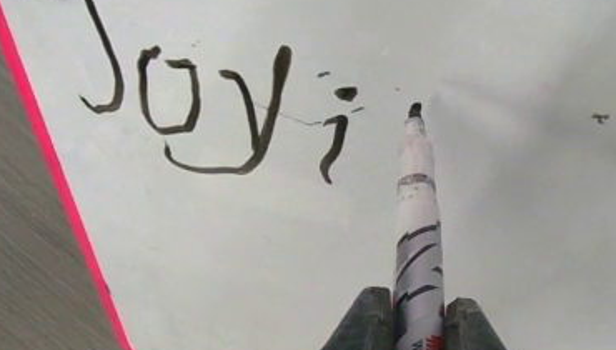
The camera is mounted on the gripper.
> Tell me how far into the scene pixel x=242, y=184 sits, measured from the camera. Report lengths in centimetres. Round it.
Approx. 25 cm.
> How much distance separates the camera from pixel x=508, y=52? Report lengths in centimetres. Round it.
Approx. 17 cm.
> Under 40 cm from the camera, pixel x=217, y=250? Return a boolean.
True
> Which one is farther, camera-wise: pixel x=109, y=19 or pixel x=372, y=9?
Pixel x=109, y=19.
> Looking at this photo, what's the depth of pixel x=520, y=12? Report lengths in centimetres. Round it.
Approx. 16 cm.
> Check whether the distance from the camera to pixel x=203, y=174 is below 50 cm. Return a boolean.
True
> how far pixel x=508, y=52 from pixel x=372, y=9
Report lengths in centimetres. Round it.
Approx. 4 cm.
